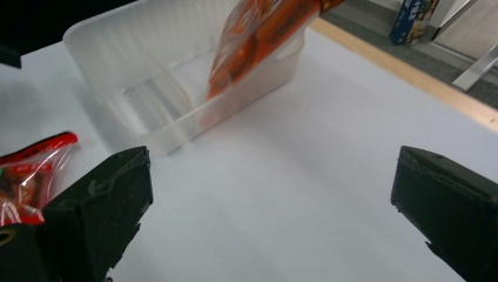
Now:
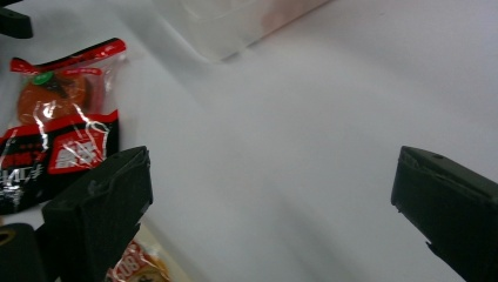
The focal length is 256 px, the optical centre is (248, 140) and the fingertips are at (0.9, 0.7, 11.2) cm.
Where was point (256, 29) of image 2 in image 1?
[196, 128]
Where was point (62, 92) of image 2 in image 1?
[11, 191]
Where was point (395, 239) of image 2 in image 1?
out of view
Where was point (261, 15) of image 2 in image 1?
[198, 119]
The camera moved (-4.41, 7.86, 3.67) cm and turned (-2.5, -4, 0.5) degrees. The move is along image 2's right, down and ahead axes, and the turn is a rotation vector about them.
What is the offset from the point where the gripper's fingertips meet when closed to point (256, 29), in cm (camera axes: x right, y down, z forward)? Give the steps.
In image 1: (196, 128)
Lens distortion: small
Corrected for the turn = (196, 128) rotated by (2.5, 4, -0.5) degrees = (214, 117)
Disparity in y = 117 − 29 = 88 px
Pixels from centre = 117 − 140 = -23 px
Depth = (focal length × move down − pixels from centre × move ahead) ÷ disparity = (256 × 7.86 − (-23) × 3.67) ÷ 88 = (2012.16 − (-84.41)) ÷ 88 = 2096.57 ÷ 88 = 23.8 cm
Right of the camera = (x − centre x) × depth ÷ focal length = (256 − 248) × 23.8 ÷ 256 = 0.7 cm
Down from the camera = (y − centre y) × depth ÷ focal length = (29 − 140) × 23.8 ÷ 256 = -10.3 cm
Offset = (right, down, depth) − fingertips = (0.7, -10.3, 23.8) − (0.9, 0.7, 11.2) = (-0.2, -11.0, 12.6) cm
Between the fingers? no
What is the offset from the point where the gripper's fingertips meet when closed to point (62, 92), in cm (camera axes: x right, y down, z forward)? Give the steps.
In image 1: (11, 191)
Lens distortion: small
Corrected for the turn = (11, 191) rotated by (2.5, 4, -0.5) degrees = (44, 179)
Disparity in y = 179 − 92 = 87 px
Pixels from centre = 179 − 140 = 39 px
Depth = (focal length × move down − pixels from centre × move ahead) ÷ disparity = (256 × 7.86 − 39 × 3.67) ÷ 87 = (2012.16 − 143.13) ÷ 87 = 1869.03 ÷ 87 = 21.5 cm
Right of the camera ≈ -15.8 cm
Down from the camera ≈ -4.1 cm
Offset = (right, down, depth) − fingertips = (-15.8, -4.1, 21.5) − (0.9, 0.7, 11.2) = (-16.7, -4.8, 10.3) cm
Between the fingers? no
